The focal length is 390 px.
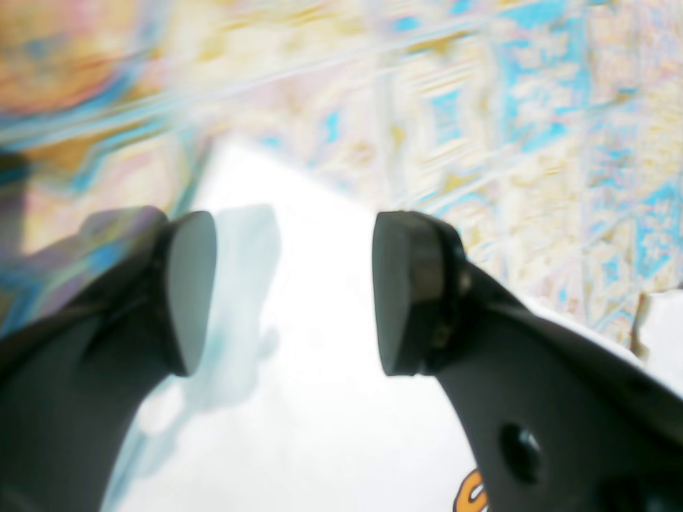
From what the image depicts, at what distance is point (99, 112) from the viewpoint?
130 millimetres

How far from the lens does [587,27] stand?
29.2 centimetres

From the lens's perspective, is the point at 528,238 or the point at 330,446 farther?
the point at 528,238

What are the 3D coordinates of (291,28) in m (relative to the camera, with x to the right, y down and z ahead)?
(-0.021, -0.096, 0.163)

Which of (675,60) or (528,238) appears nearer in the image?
(528,238)

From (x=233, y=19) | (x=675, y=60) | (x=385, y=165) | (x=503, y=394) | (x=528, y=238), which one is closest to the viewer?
(x=503, y=394)

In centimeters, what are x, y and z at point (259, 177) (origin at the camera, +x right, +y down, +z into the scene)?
(-3.6, -3.4, 16.5)

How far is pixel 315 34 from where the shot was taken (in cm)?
17.0

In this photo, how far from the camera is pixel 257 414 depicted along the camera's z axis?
0.182 meters

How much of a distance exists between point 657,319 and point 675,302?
0.148 feet

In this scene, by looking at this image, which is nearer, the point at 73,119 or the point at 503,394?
the point at 503,394

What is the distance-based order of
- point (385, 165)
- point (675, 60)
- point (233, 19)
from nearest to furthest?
point (233, 19)
point (385, 165)
point (675, 60)

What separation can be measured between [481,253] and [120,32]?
0.224m

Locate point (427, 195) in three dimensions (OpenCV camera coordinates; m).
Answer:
(0.048, -0.034, 0.223)

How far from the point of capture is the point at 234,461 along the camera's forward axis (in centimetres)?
18.0

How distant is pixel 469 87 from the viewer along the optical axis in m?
0.228

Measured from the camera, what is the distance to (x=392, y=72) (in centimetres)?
19.6

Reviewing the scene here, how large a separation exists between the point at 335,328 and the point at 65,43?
16.1 centimetres

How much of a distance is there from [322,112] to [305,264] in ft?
0.232

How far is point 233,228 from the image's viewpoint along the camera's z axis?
0.530 feet

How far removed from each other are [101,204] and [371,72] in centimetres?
13.4

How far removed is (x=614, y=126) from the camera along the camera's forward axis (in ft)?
1.102

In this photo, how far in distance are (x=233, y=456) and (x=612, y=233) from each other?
360mm
